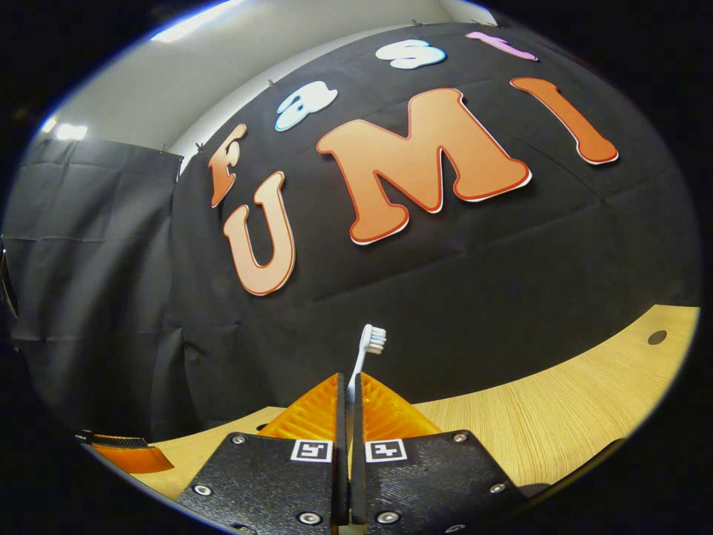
[INFO] depth at the toothbrush seen at (368, 344): 0.150 m
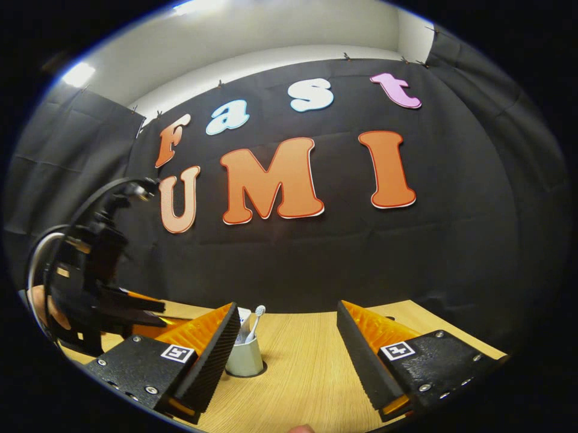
[INFO] depth at the point at (230, 233): 0.673 m
